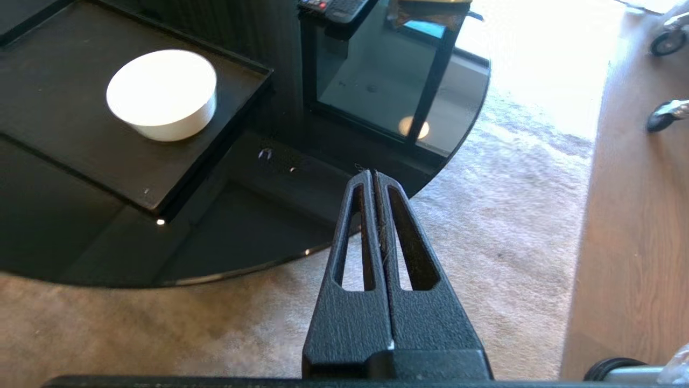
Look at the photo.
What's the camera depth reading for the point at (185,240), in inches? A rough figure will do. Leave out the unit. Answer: 15
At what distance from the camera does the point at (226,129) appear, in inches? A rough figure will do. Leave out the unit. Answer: 17
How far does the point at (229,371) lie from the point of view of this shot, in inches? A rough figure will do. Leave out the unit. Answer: 27
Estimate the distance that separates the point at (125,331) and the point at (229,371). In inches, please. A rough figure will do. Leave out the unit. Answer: 9
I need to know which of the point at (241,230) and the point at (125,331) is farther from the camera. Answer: point at (125,331)
